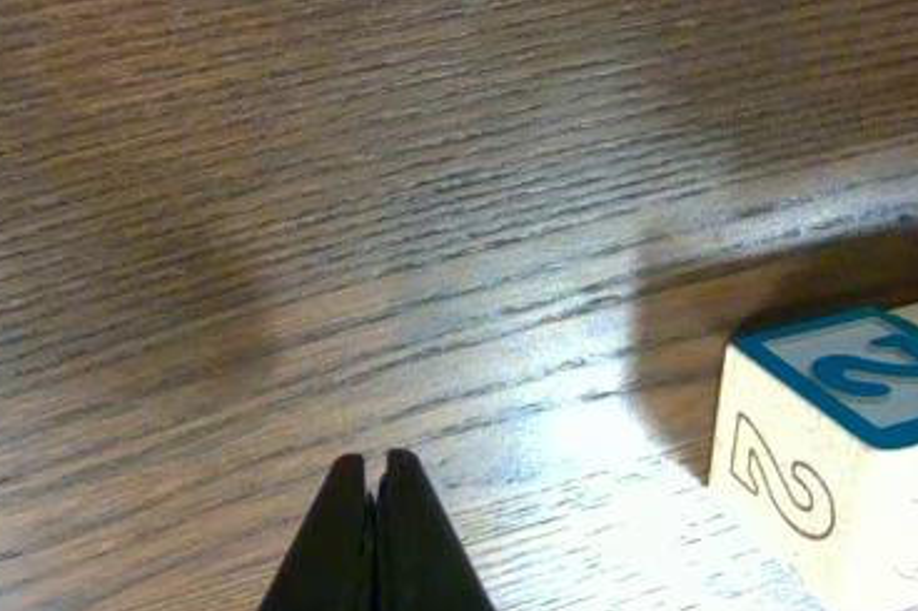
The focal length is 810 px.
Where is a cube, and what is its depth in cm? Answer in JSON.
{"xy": [871, 427], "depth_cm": 10.7}
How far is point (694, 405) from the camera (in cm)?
13.3
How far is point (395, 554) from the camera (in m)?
0.068
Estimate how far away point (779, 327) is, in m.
0.131
